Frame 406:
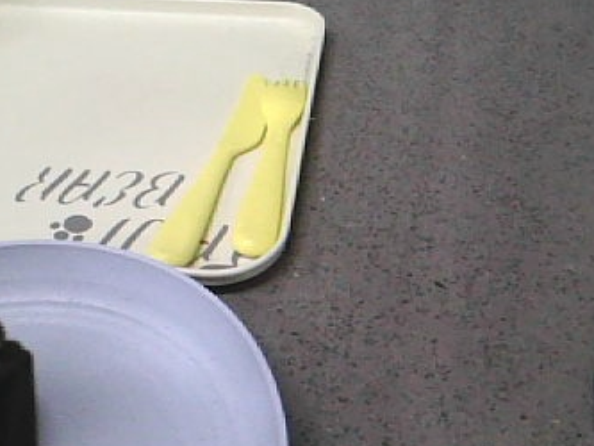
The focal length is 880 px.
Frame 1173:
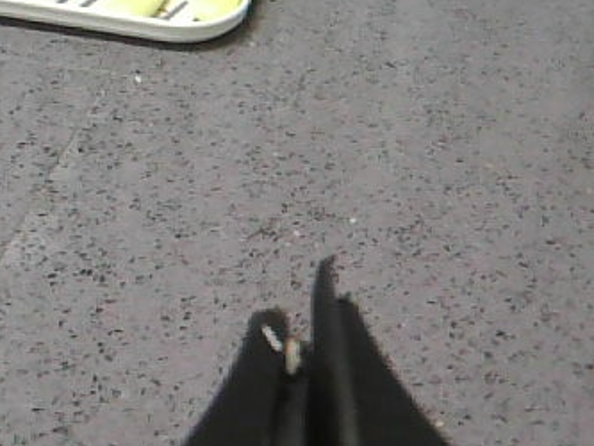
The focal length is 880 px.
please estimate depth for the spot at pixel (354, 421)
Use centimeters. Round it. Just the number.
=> 9
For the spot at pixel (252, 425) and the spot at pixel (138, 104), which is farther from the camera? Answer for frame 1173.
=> spot at pixel (138, 104)
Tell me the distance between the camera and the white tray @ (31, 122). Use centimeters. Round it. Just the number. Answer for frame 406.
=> 51
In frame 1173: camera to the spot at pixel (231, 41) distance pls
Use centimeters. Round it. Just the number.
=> 41
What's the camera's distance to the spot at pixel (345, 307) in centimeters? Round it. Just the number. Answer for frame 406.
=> 40
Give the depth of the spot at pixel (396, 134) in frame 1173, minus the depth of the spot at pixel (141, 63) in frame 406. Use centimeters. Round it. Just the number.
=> -19
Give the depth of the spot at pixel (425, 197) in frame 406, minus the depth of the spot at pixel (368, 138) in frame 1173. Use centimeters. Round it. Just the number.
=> 9
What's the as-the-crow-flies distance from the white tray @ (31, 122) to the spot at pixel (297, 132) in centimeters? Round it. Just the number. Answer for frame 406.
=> 16
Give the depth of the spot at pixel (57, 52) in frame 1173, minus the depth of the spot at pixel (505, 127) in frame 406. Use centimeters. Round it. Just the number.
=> -11
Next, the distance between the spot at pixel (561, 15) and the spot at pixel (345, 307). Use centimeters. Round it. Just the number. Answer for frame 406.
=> 32
